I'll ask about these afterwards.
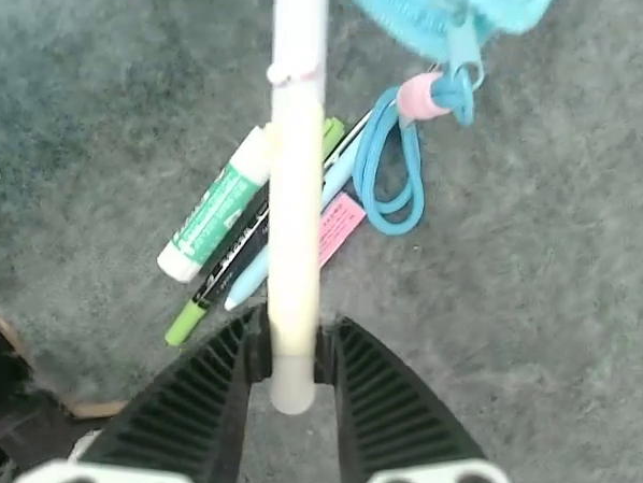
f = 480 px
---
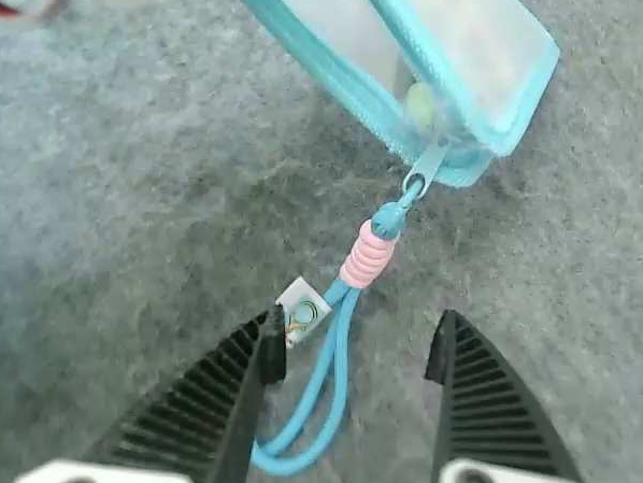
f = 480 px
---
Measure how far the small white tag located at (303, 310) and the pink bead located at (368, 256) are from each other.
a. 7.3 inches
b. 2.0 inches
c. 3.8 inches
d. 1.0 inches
b
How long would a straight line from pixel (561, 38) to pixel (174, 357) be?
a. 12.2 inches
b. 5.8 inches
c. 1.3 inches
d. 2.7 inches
a
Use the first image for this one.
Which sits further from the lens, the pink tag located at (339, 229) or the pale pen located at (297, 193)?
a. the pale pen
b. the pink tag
b
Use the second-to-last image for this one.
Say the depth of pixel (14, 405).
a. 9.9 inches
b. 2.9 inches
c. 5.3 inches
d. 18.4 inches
a
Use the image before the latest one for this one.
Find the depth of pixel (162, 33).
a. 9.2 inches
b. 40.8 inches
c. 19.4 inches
a
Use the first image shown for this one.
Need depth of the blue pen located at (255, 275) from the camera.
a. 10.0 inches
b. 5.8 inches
a
